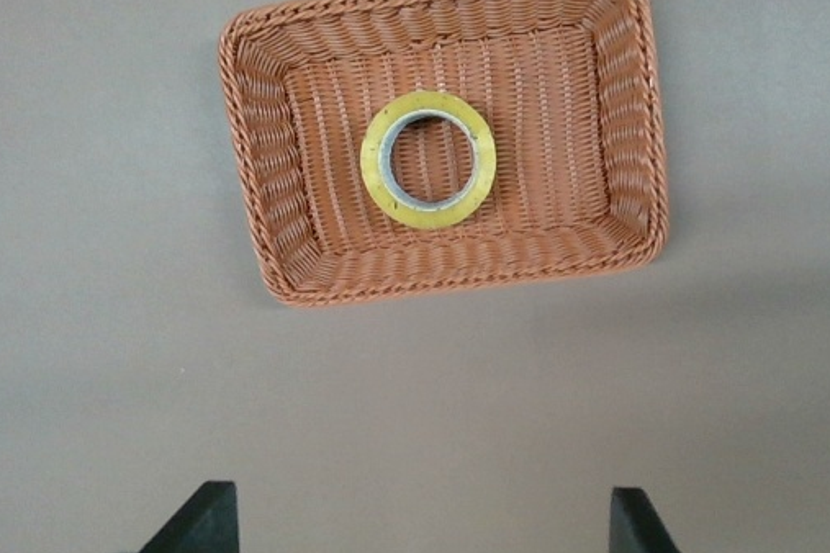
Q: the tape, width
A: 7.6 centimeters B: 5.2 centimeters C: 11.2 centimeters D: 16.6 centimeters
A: C
